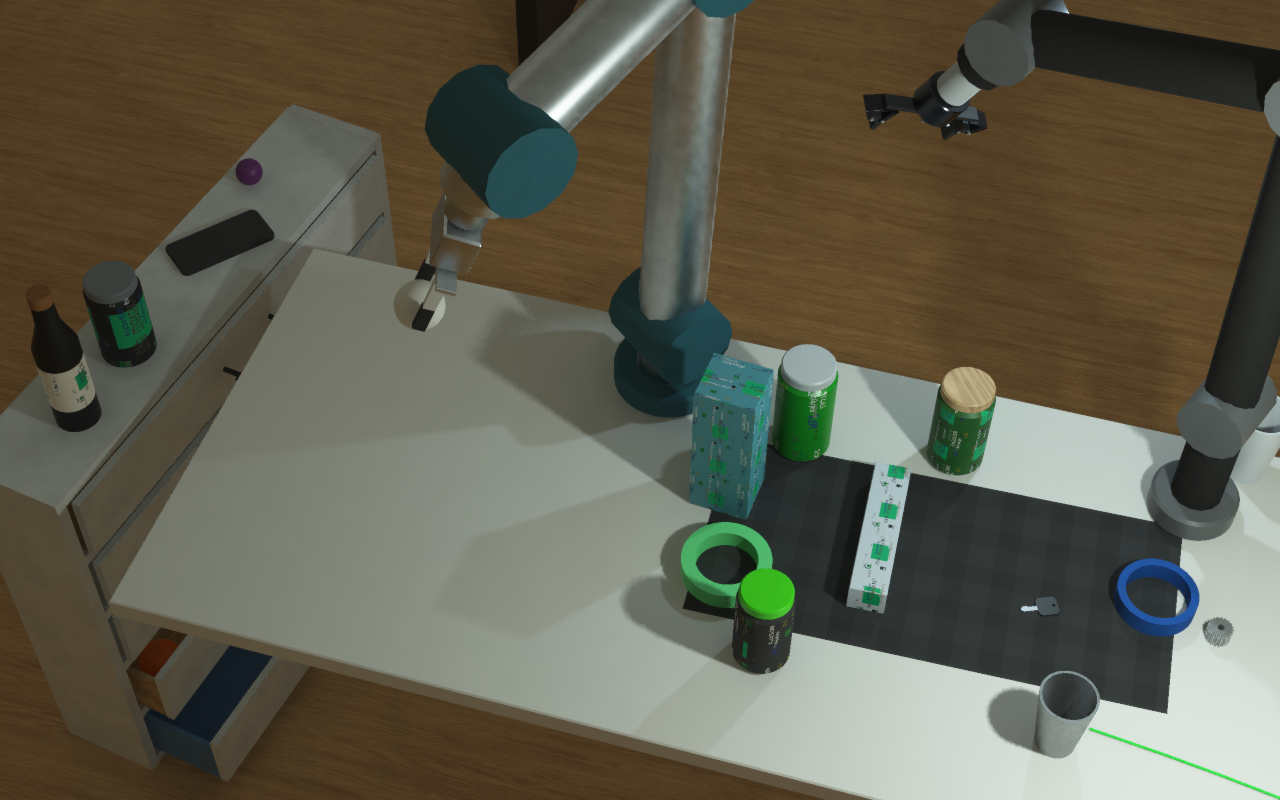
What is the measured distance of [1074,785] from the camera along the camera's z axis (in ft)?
6.78

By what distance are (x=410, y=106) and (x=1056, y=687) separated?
2.27 meters

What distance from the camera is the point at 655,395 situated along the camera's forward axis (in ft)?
7.84

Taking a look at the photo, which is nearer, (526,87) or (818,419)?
(526,87)

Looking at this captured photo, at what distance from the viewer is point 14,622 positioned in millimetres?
3061

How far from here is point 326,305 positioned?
8.328 feet

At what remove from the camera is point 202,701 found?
9.651 ft

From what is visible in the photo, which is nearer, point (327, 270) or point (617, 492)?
point (617, 492)

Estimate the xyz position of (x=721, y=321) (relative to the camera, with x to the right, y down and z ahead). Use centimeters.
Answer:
(10.1, -9.8, 233.5)

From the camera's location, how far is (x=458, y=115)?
186.2 cm

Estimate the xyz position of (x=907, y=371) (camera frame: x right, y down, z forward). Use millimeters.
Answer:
(489, -52, 3437)

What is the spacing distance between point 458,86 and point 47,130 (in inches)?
88.47

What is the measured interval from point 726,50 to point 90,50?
2389 millimetres

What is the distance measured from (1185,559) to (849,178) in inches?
65.13

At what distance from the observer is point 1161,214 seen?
12.193ft

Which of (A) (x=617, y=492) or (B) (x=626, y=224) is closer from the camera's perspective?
(A) (x=617, y=492)

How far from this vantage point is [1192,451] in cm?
221.9
